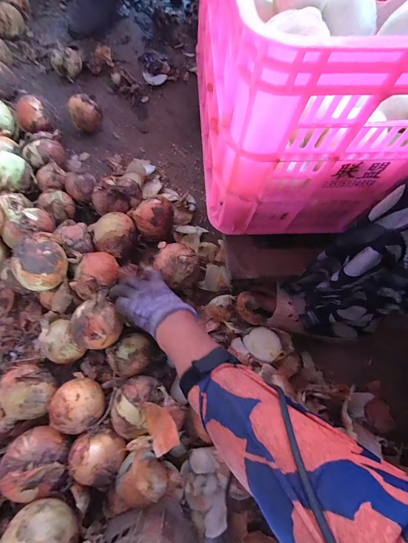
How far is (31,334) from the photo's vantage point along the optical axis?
48.4 cm

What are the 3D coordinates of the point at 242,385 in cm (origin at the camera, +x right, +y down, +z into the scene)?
(3.4, 10.4, 25.3)

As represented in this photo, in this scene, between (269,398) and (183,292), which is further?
(183,292)

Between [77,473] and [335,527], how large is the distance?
1.181ft

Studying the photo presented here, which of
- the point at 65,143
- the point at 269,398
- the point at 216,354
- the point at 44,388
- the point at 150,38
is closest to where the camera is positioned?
the point at 269,398

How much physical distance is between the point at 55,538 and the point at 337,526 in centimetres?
36.1

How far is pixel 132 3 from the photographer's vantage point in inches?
34.12

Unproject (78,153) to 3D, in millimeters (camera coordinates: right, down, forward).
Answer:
(-306, -289, 642)

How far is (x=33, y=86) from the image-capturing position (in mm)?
712

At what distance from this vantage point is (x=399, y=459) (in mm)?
471

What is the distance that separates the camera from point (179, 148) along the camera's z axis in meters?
0.672

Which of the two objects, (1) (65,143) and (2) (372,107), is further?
(1) (65,143)

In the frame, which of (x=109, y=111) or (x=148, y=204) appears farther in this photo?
(x=109, y=111)

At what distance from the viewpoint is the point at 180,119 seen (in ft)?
2.294

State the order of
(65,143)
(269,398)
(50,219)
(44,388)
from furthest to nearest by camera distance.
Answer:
1. (65,143)
2. (50,219)
3. (44,388)
4. (269,398)

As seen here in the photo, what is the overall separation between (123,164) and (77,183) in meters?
0.140

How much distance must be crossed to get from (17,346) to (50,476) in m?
0.220

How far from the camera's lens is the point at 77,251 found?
477 mm

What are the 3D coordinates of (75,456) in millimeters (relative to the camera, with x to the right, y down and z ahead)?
(-180, 257, 376)

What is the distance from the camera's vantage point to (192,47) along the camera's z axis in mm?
808

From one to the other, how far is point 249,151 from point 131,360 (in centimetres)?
34.1

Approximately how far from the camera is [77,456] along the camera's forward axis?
1.231 ft

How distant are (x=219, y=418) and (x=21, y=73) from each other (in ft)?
3.230
